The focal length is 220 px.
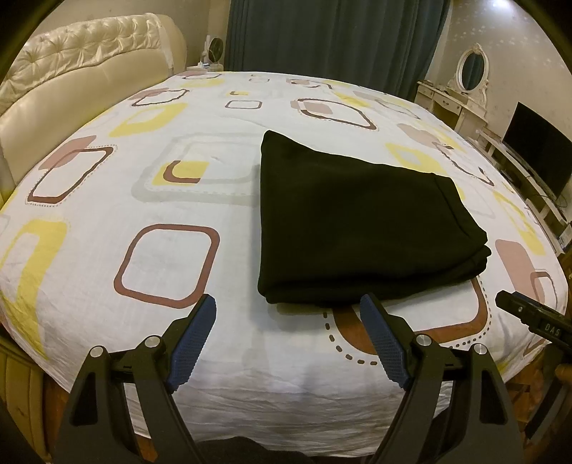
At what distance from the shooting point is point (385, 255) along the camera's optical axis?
0.573 feet

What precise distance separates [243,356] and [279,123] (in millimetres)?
482

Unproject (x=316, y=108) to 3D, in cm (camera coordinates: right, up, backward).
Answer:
(9.1, 41.3, -60.5)

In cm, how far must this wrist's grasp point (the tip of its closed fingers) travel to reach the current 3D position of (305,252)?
4.3

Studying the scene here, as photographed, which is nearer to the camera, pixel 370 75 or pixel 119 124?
pixel 119 124

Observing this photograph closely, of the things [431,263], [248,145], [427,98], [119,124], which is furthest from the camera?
[427,98]

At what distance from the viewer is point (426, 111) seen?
3.953 feet

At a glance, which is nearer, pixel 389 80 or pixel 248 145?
pixel 248 145

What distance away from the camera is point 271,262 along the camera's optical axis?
0.517 feet

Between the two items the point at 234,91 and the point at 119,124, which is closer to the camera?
the point at 119,124

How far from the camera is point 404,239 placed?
0.640 feet

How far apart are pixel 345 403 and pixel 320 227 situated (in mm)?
151

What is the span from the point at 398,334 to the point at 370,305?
2.6cm

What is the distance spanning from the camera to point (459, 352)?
6.2 cm

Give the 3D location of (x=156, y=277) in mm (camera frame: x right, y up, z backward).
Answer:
(-130, -39, -186)

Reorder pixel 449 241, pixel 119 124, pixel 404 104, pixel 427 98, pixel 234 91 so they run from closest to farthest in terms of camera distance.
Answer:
pixel 449 241
pixel 119 124
pixel 234 91
pixel 404 104
pixel 427 98

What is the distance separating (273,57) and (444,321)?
3.085m

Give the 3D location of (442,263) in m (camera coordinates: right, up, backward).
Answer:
(0.158, -0.026, -0.181)

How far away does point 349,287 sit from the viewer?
0.163 meters

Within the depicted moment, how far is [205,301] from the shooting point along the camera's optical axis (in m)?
0.101

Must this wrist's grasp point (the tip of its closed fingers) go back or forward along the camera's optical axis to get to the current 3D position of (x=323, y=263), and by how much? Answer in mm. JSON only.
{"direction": "forward", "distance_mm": 29}

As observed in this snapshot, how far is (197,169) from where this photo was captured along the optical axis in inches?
12.36

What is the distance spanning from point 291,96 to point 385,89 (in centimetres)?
267.1

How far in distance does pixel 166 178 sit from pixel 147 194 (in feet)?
0.145

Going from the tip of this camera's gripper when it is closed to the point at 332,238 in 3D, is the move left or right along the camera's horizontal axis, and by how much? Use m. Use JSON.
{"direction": "right", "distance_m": 0.037}

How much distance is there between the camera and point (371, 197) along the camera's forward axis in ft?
0.753

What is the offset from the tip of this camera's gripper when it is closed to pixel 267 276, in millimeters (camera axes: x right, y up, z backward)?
(-14, 8, -22)
